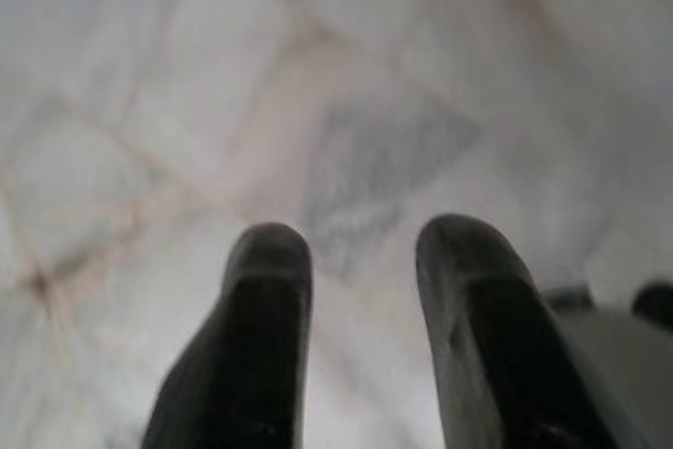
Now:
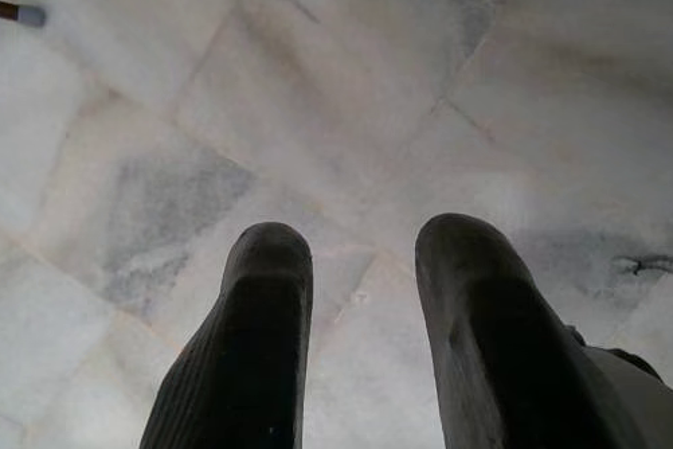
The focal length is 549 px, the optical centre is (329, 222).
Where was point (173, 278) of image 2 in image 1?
[381, 237]
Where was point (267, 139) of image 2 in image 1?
[501, 89]
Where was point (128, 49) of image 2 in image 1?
out of view
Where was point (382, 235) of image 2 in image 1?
[624, 198]
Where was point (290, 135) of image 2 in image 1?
[527, 86]
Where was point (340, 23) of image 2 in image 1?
out of view
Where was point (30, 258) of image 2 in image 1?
[212, 209]
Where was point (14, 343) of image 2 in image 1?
[185, 302]
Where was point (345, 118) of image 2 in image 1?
[591, 71]
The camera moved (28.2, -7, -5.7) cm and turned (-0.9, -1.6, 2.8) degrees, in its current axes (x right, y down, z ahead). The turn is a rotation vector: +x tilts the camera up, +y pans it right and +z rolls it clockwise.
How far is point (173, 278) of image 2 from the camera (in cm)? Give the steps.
Match in image 1: (381, 237)
Lens distortion: small
Corrected for the turn = (381, 237) rotated by (0.9, 1.6, -2.8) degrees = (397, 225)
Parallax in x = 397 - 173 = 224 px
Pixels from centre = 397 - 329 = 68 px
Depth = (focal length × move right - pixels from centre × move ahead) / parallax = (549 × 28.2 - 68 × (-5.7)) / 224 = (15481.8 - (-387.6)) / 224 = 15869.4 / 224 = 70.8 cm
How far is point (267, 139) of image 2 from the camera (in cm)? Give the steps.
Match in image 1: (501, 89)
Lens distortion: small
Corrected for the turn = (501, 89) rotated by (0.9, 1.6, -2.8) degrees = (512, 70)
Parallax in x = 512 - 267 = 245 px
Pixels from centre = 512 - 329 = 183 px
Depth = (focal length × move right - pixels from centre × move ahead) / parallax = (549 × 28.2 - 183 × (-5.7)) / 245 = (15481.8 - (-1043.1)) / 245 = 16524.9 / 245 = 67.4 cm
